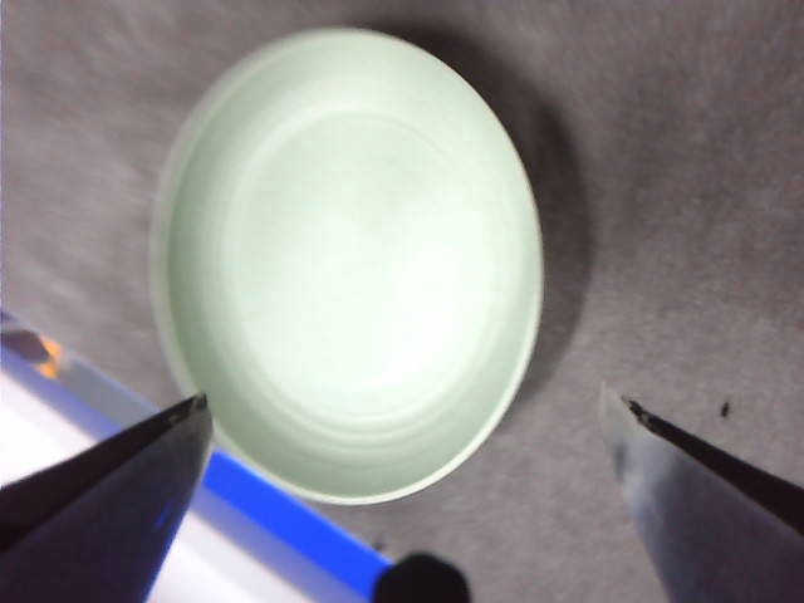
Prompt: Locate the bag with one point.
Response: can't see any bag

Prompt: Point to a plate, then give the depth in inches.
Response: (353, 258), 10.4 in

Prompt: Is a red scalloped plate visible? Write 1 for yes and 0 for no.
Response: 0

